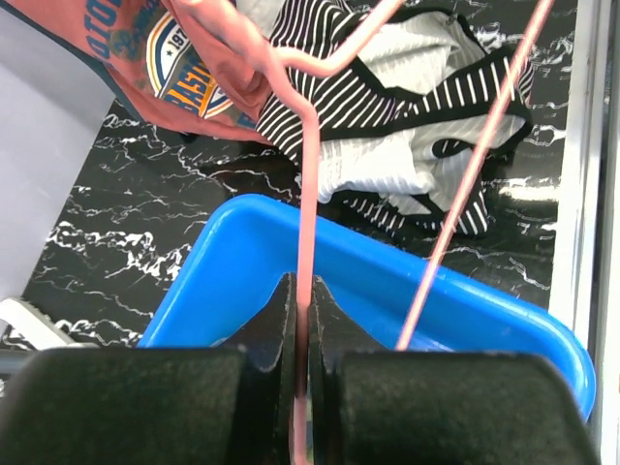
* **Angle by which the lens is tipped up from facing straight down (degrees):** 29°
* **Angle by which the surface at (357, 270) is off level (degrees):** 81°
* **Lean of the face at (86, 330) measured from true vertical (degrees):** 90°
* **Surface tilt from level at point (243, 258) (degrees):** 81°
